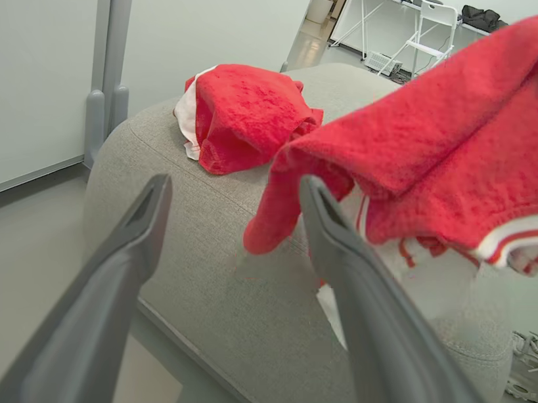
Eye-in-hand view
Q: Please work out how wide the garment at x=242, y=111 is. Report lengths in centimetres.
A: 14.2 centimetres.
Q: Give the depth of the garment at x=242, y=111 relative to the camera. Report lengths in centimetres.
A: 33.8 centimetres.
